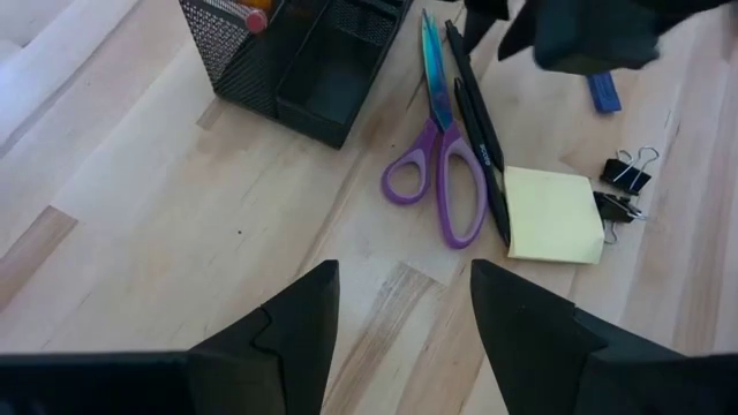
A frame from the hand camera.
Do you think point (599,153) or point (287,146) is closer to the camera? Answer in JSON.
=> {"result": "point (287,146)"}
Report the depth value at point (677,278). Report lengths in cm. Answer in JSON.
=> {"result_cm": 30.3}
What is the distance between point (148,69) and point (677,278), measured point to point, in cm? Answer in JSON.
=> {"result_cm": 44.9}
Which one is less deep in the scene, point (50,344) or point (105,72)? Answer in JSON.
=> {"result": "point (50,344)"}
